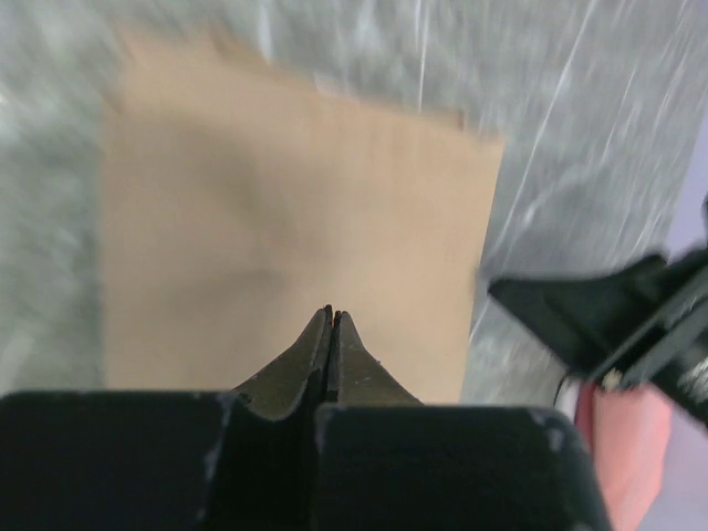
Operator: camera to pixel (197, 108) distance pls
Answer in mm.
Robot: 197 millimeters
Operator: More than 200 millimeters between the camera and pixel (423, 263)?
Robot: yes
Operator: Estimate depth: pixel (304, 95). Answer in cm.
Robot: 23 centimeters
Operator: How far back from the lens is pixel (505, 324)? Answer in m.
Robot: 0.40 meters
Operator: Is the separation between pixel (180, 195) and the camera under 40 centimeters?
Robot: yes
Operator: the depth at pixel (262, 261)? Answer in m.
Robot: 0.24 meters
